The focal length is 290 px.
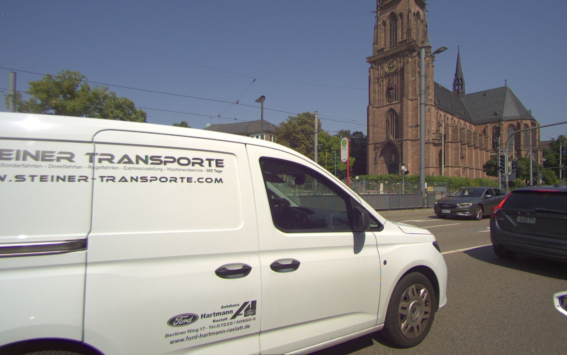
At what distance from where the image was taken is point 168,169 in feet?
5.79

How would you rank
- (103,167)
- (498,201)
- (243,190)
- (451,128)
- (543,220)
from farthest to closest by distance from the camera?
(451,128)
(498,201)
(543,220)
(243,190)
(103,167)

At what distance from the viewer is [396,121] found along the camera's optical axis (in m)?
69.4

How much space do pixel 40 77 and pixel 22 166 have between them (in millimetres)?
432

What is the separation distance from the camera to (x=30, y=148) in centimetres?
145

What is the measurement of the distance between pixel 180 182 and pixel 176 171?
70mm

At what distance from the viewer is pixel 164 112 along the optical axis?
175 centimetres

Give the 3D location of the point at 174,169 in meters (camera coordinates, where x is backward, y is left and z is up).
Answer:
(-1.73, 0.66, 0.06)

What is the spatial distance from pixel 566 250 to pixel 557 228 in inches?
13.1

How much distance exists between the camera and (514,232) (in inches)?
199

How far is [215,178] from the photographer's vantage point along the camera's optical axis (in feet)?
5.88

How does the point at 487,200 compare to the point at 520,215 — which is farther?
the point at 487,200

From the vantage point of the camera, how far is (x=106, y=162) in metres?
1.60

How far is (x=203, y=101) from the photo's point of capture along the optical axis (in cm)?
190

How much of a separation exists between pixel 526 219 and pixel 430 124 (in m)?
75.1

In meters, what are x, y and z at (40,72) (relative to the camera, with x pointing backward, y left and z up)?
(-1.43, 1.21, 0.50)

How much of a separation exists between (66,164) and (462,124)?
86.2 meters

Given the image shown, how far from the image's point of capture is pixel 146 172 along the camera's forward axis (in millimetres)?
1620

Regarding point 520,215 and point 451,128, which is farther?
point 451,128

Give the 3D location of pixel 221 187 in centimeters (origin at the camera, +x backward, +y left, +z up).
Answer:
(-180, 40, -4)

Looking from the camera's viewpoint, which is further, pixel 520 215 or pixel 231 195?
pixel 520 215

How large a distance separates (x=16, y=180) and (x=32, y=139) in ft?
0.70

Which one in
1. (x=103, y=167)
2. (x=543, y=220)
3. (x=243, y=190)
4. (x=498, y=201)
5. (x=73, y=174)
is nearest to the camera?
(x=73, y=174)
